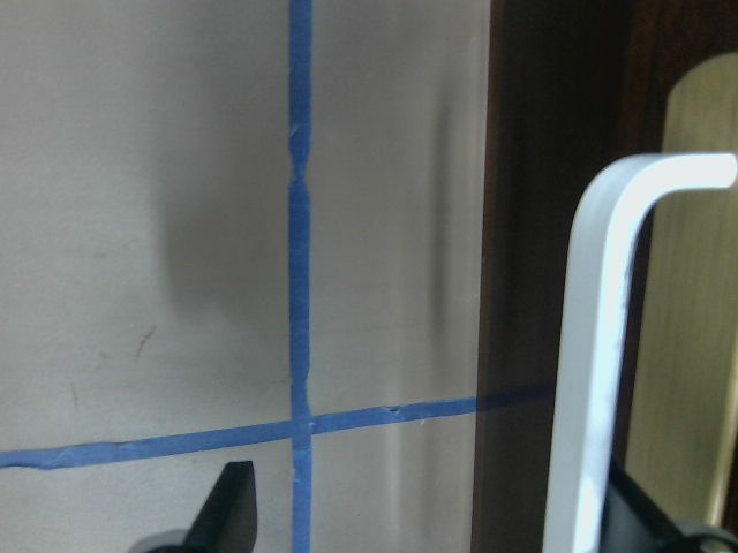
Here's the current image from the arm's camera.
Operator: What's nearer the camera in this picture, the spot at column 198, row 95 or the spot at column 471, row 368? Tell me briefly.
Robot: The spot at column 198, row 95, by the look of it.
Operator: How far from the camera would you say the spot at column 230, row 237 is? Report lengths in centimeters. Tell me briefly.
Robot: Its depth is about 24.5 centimetres.
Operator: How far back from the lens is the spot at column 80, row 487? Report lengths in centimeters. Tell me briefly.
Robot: Its depth is about 24.8 centimetres.
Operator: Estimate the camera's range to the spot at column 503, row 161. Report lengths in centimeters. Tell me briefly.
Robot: 26.1 centimetres, roughly.
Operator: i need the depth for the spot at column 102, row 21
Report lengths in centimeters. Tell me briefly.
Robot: Looks like 21.1 centimetres.
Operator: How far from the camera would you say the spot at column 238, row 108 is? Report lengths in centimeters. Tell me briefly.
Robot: It's roughly 23.4 centimetres from the lens.
